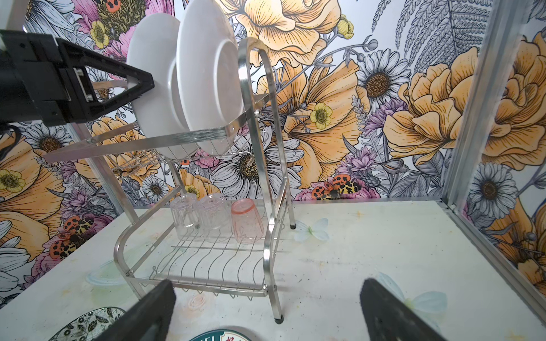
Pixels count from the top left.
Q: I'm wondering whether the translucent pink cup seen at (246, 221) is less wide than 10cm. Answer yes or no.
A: Yes
